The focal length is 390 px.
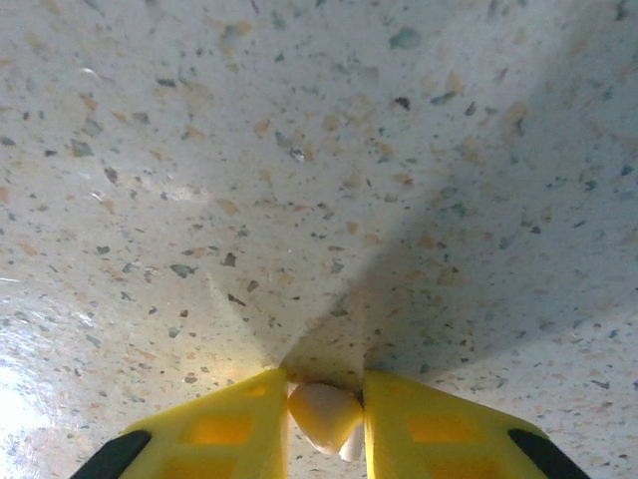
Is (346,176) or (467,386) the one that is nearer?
(346,176)

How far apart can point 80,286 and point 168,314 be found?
1.8cm

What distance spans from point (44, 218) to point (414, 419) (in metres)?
0.075

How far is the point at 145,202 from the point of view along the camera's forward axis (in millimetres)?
66

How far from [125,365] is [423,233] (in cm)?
7.5

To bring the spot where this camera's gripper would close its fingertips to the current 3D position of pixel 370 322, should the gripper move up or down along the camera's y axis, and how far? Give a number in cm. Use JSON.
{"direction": "up", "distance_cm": 1.8}

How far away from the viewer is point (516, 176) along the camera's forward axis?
0.061 meters

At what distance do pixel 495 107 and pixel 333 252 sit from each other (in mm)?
34

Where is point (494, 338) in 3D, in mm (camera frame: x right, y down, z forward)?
(37, 20, 82)

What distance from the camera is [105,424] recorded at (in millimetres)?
107

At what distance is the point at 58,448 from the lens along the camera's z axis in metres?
0.116

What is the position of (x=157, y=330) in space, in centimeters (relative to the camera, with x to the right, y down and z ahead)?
(-3.5, 1.9, 8.4)

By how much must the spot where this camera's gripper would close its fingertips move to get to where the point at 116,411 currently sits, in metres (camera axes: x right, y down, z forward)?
(-0.056, 0.010, 0.010)

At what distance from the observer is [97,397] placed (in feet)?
0.327

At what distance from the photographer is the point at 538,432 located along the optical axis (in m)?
0.062

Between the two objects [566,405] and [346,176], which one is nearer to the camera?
[346,176]

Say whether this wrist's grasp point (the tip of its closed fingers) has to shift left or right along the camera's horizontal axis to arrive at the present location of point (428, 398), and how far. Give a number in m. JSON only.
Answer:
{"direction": "right", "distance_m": 0.019}

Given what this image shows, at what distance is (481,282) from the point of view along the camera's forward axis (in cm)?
7.3

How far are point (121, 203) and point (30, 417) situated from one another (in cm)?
8.3

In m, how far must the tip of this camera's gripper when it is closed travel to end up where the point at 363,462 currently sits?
0.038

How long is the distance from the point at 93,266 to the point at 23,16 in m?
0.042

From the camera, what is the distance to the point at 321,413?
8.6 cm

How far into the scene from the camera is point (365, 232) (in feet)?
0.222

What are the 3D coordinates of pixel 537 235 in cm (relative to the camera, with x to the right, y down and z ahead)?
(3.7, -0.1, 6.7)
